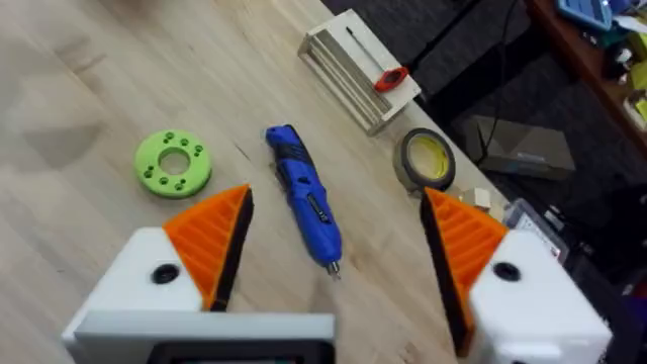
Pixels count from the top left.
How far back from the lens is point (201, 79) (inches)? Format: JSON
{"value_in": 21.0}
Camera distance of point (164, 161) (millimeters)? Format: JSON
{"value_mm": 473}
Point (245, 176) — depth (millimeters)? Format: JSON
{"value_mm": 510}
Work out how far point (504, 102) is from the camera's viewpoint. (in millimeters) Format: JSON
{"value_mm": 2142}
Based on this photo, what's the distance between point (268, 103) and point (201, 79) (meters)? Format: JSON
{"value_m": 0.100}
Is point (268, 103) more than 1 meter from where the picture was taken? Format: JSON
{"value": false}
